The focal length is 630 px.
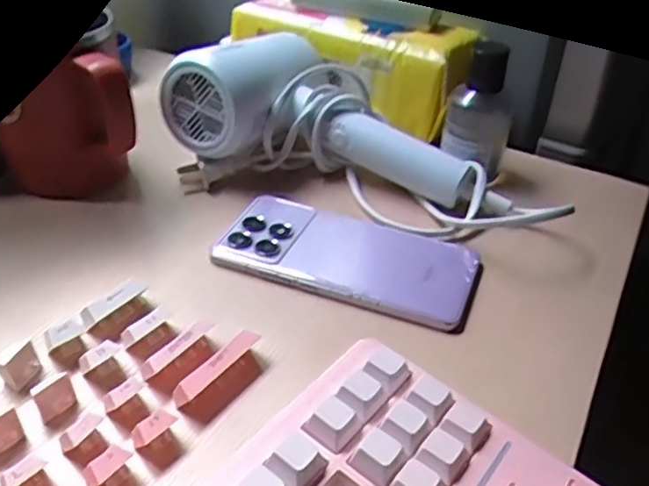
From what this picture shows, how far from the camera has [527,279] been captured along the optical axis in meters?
0.408

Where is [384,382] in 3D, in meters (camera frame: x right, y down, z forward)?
(0.026, 0.061, 0.273)

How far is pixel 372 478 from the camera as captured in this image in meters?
0.246

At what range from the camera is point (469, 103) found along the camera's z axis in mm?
438

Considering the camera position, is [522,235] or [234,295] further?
[522,235]

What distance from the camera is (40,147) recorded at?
412 mm

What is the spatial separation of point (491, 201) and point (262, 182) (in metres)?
0.162

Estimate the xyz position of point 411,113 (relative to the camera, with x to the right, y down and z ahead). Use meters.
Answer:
(0.066, -0.099, 0.477)

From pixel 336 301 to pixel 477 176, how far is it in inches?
5.43

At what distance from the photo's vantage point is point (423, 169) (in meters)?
0.435

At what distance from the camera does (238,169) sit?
45.6cm

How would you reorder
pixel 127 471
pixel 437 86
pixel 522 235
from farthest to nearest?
pixel 437 86 > pixel 522 235 > pixel 127 471

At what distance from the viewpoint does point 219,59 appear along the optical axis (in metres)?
0.422

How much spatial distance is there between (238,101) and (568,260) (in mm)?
240

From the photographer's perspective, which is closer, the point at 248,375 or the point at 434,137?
the point at 248,375

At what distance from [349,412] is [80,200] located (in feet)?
0.883

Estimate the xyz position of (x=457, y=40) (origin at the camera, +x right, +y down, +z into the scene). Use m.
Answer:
(0.102, -0.154, 0.473)

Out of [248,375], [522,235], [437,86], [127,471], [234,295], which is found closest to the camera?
[127,471]

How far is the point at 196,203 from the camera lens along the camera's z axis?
0.441 metres

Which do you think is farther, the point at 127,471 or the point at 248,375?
the point at 248,375

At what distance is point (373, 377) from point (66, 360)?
0.160 metres

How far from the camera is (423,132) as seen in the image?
0.476 m

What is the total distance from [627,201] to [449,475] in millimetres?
368
